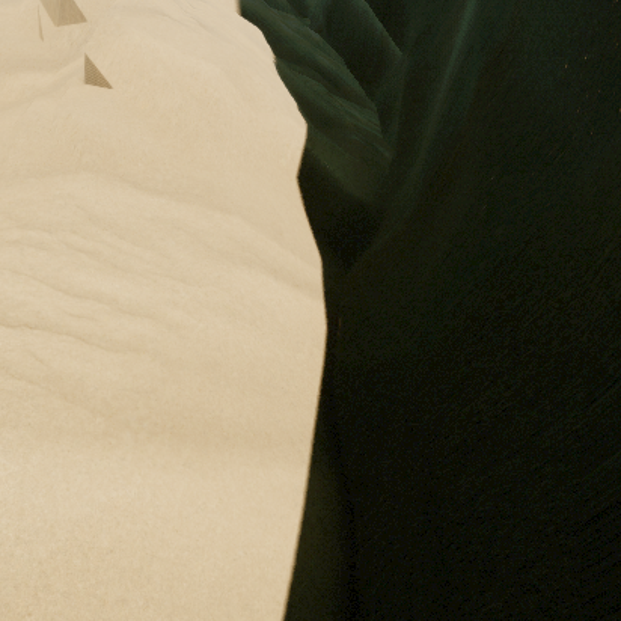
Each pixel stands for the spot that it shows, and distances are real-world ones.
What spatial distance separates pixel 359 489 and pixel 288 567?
2.13ft

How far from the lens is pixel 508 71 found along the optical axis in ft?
9.06

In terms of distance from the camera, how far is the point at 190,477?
215 cm

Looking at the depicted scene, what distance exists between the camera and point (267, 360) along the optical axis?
115 inches

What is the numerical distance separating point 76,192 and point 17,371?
138 cm

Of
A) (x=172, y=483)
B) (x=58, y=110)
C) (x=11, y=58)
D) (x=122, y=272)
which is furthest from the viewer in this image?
(x=11, y=58)

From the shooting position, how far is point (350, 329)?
10.5 feet

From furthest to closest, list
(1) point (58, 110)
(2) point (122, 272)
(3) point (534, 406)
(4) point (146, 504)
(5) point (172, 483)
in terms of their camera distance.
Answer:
1. (1) point (58, 110)
2. (2) point (122, 272)
3. (5) point (172, 483)
4. (4) point (146, 504)
5. (3) point (534, 406)

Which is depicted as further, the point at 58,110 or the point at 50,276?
the point at 58,110

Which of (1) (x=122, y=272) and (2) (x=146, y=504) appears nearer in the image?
(2) (x=146, y=504)

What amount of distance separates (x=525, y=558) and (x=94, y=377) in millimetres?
1826

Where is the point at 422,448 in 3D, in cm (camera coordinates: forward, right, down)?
(213, 48, 61)

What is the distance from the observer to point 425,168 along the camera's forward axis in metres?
3.48

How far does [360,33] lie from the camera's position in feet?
46.3

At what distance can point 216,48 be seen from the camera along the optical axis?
4.28m

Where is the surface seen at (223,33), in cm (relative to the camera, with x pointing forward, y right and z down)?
(461, -81, -244)

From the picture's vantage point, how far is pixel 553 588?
1278mm

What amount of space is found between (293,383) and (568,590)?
1.91 meters

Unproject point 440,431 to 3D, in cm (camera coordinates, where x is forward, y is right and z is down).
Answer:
(203, 53, 51)

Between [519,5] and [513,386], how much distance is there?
6.66 feet

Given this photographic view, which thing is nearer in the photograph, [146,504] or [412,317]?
[146,504]

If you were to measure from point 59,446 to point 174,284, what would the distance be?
1.22 meters

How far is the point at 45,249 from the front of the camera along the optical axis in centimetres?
248
